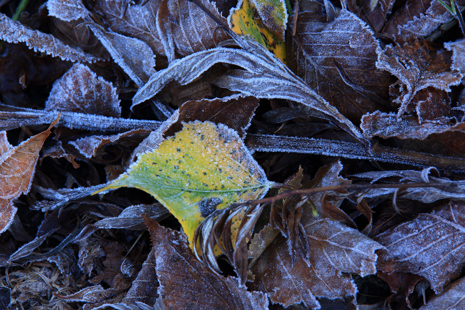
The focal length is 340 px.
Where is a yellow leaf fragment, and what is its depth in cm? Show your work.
Position in the image: (197, 173)
Edges: (99, 190), (261, 169)
Size in the image = √((261 - 99)² + (190 - 169)²) = 163 px
Physical size ≈ 5.4 cm
Depth = focal length · physical size / size in the image = 340 · 5.4 / 163 = 11.3 cm
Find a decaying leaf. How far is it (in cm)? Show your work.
Position in the image: (246, 80)
Edges: (151, 76), (367, 141)
Size in the image = √((367 - 151)² + (141 - 76)²) = 226 px
Physical size ≈ 8.0 cm
Depth = focal length · physical size / size in the image = 340 · 8.0 / 226 = 12.0 cm
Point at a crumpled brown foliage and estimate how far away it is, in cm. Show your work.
Position in the image: (348, 57)
Edges: (301, 12), (382, 110)
Size in the image = √((382 - 301)² + (110 - 12)²) = 127 px
Physical size ≈ 4.7 cm
Depth = focal length · physical size / size in the image = 340 · 4.7 / 127 = 12.6 cm
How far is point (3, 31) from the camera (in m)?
0.135
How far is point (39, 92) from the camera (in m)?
0.156
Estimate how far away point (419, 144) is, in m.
0.120
